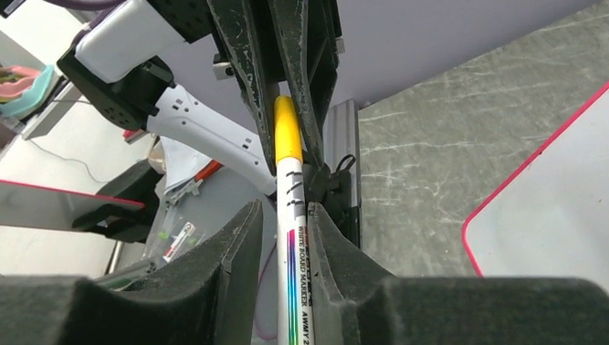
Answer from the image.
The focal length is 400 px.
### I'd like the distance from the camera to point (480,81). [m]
0.658 meters

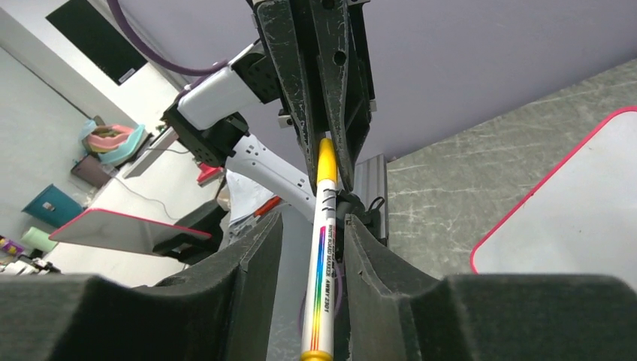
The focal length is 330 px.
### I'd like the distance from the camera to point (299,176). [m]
0.577 meters

